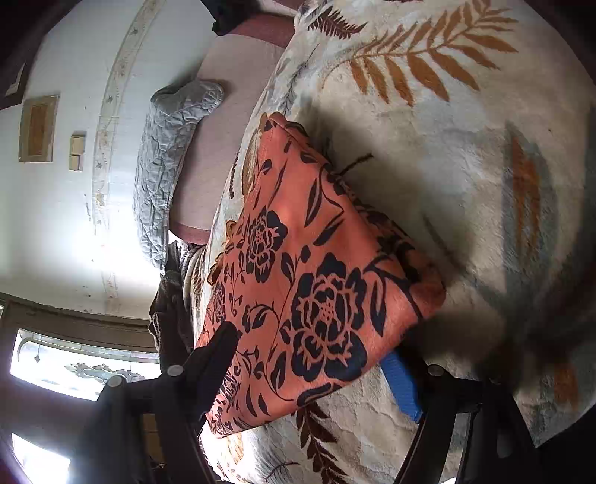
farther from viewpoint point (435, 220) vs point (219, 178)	Point (219, 178)
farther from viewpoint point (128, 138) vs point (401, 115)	Point (128, 138)
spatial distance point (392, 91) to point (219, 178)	0.59 m
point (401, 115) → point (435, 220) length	0.07 m
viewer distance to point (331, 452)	0.12 m
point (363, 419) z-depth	0.10 m
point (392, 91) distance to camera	0.10 m
